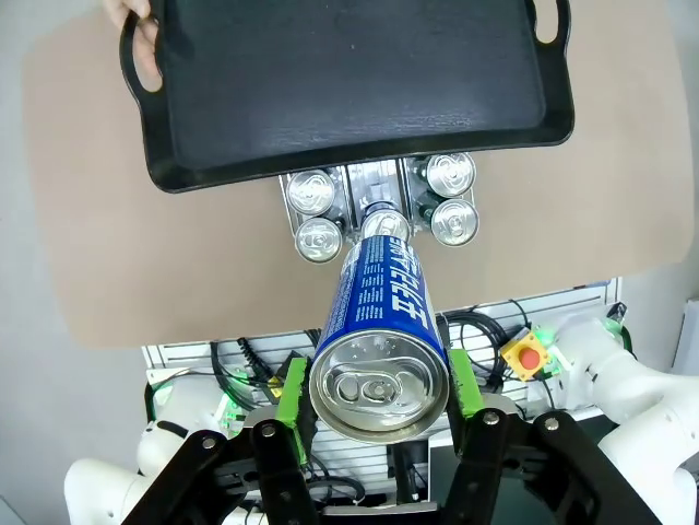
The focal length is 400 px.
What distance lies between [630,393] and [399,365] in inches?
23.53

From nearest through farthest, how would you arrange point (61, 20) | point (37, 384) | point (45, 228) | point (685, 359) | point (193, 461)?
point (193, 461)
point (45, 228)
point (61, 20)
point (685, 359)
point (37, 384)

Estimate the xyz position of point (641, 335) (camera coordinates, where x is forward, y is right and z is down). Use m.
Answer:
(1.539, 1.428, 0.329)

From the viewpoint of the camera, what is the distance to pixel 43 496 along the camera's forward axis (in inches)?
79.92

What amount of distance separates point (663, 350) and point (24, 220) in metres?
3.281

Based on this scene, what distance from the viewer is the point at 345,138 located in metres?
0.343

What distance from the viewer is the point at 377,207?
1.372 ft

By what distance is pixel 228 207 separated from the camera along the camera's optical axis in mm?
549

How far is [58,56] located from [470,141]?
68.3cm

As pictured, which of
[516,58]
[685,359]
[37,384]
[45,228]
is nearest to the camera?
[516,58]

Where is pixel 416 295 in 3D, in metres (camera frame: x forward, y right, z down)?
(0.167, 0.029, 0.012)

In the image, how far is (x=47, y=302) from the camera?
1.557 meters

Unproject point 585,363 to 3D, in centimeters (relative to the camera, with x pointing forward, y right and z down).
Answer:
(62.0, 43.3, 17.5)

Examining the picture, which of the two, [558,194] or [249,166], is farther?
[558,194]

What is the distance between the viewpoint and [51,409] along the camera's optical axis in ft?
5.737

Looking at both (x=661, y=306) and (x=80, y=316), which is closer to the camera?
(x=80, y=316)

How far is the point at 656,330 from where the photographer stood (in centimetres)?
153.2

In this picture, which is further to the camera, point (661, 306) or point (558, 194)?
point (661, 306)

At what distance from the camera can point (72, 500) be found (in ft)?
1.380

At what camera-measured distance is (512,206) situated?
536mm

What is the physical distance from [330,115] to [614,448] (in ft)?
1.817

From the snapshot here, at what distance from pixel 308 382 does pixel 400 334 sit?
3.7cm

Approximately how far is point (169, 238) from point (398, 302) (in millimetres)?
509
